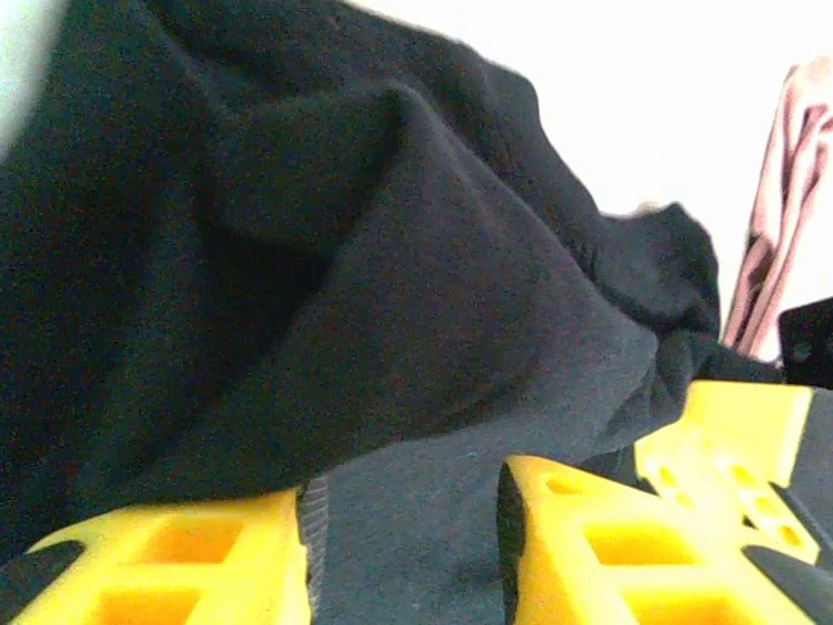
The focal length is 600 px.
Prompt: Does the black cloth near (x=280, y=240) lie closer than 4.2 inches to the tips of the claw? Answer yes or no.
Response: yes

